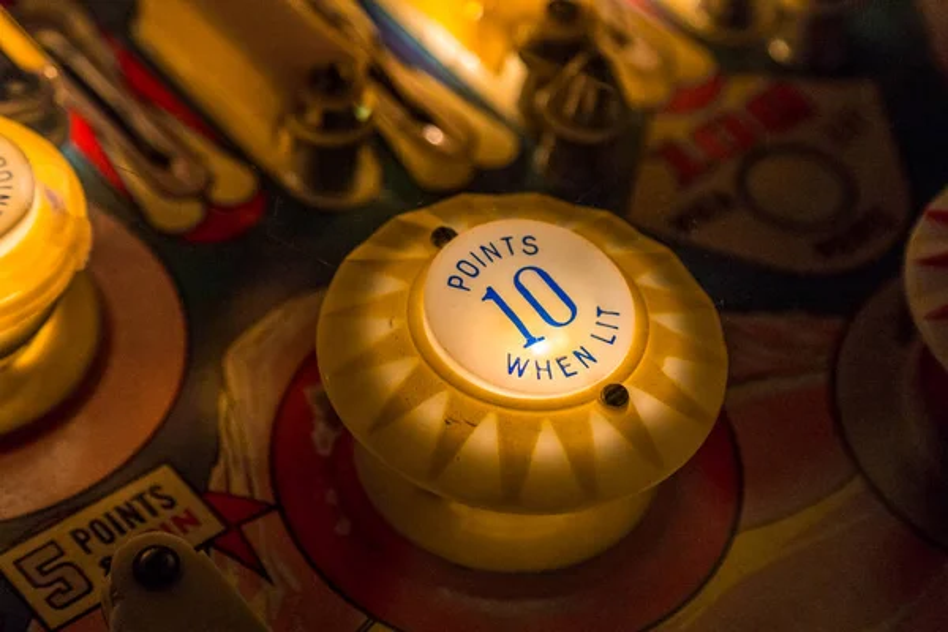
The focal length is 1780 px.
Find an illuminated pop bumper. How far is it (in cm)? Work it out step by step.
Location: (517, 375)
Edges: (318, 346), (719, 406)
Span in pixels = sqrt((719 - 318)^2 + (406 - 346)^2) = 405 px
Real span ≈ 7.5 cm
Distance = focal length * real span / span in pixels = 1780 * 7.5 / 405 = 33.0 cm
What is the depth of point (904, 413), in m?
0.372
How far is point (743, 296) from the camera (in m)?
0.392
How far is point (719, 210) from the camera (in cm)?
40.8
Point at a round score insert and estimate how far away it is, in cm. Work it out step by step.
Location: (528, 308)
Edges: (425, 283), (632, 335)
Span in pixels = sqrt((632 - 425)^2 + (335 - 283)^2) = 213 px
Real span ≈ 3.9 cm
Distance = focal length * real span / span in pixels = 1780 * 3.9 / 213 = 32.6 cm
